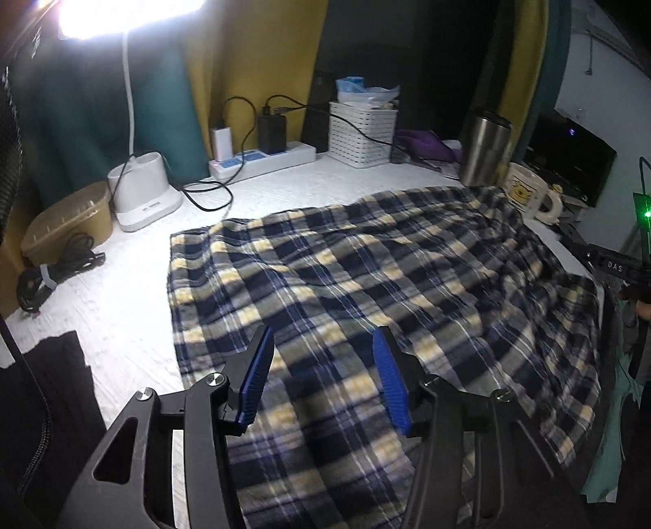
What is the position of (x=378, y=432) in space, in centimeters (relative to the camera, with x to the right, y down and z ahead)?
(3.1, 9.1, 11.6)

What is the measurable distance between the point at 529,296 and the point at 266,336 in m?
0.27

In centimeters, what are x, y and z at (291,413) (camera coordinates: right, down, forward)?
(-1.8, 8.1, 12.4)

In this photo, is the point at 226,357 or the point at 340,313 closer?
the point at 226,357

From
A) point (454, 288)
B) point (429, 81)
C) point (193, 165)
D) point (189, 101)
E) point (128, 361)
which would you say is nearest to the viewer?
point (128, 361)

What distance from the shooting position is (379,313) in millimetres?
199

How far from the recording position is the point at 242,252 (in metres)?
0.24

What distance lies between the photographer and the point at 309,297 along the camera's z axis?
0.659 feet

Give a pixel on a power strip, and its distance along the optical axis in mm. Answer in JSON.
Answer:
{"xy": [260, 159], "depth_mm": 376}

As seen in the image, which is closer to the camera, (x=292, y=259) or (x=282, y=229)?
(x=292, y=259)

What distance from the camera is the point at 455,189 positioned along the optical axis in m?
0.36

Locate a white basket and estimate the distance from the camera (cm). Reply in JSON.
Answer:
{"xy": [347, 144], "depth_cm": 41.5}

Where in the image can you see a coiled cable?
(56, 272)

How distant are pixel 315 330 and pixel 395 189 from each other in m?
0.29

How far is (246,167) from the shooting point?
36.5cm

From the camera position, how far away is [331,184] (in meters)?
0.38

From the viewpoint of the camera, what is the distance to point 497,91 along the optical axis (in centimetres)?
48.4

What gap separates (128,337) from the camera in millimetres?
161

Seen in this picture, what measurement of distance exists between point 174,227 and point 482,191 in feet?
1.52

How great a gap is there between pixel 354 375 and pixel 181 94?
0.37 m
